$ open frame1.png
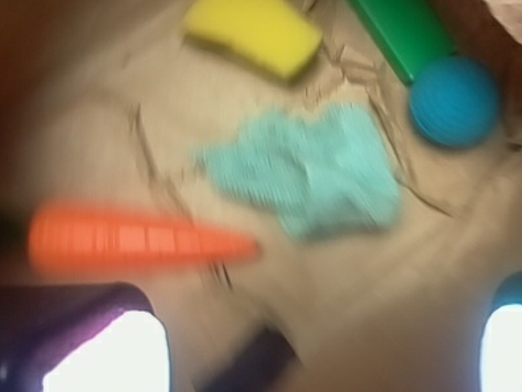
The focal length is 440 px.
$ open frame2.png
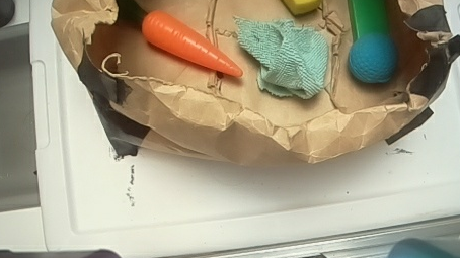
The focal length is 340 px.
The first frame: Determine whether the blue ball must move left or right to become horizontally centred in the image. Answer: left
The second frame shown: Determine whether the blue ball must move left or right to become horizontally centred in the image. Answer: left
